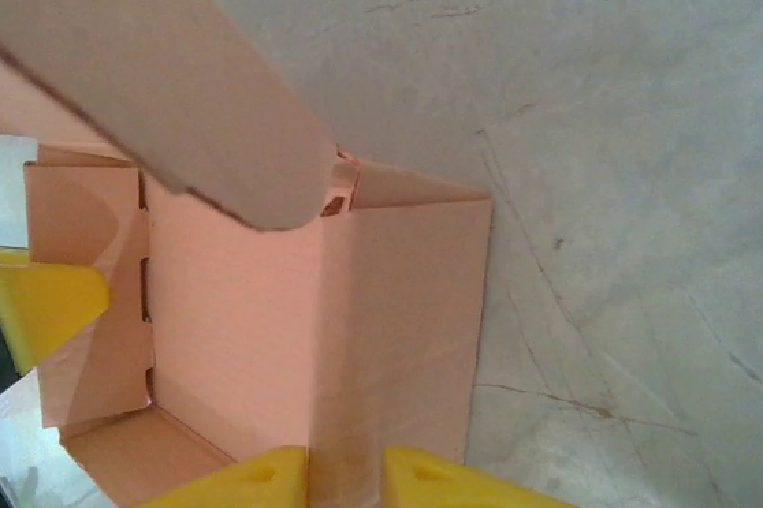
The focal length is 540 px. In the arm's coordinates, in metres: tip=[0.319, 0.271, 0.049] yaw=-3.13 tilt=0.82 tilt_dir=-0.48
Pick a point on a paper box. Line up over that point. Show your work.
Paper box: at (322, 333)
Spot straight below the gripper: (355, 467)
Offset right in the image ≈ -0.001 m
Offset up in the image ≈ 0.025 m
Image right, in the arm's axes = (cos(yaw), sin(yaw)) = (cos(-3.13), sin(-3.13)) = (-1.000, -0.012)
Image up, in the arm's axes = (-sin(yaw), cos(yaw)) = (0.012, -1.000)
Move = offset right * image right + offset up * image up = -0.001 * (-1.000, -0.012) + 0.025 * (0.012, -1.000) = (0.001, -0.025) m
New position = tip + move = (0.319, 0.271) + (0.001, -0.025) = (0.320, 0.246) m
Length of the move = sqrt(0.001^2 + (-0.025)^2) = 0.025 m
Lined up to begin with (within 0.02 m)? 0.025 >= 0.02, so no
